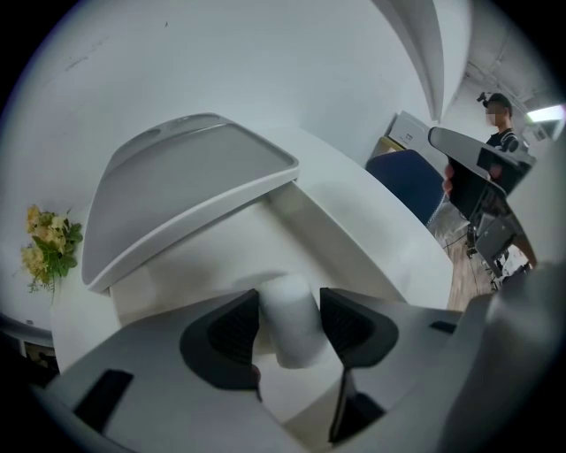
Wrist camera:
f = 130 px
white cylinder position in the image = [290, 323]
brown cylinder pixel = Not in the image.
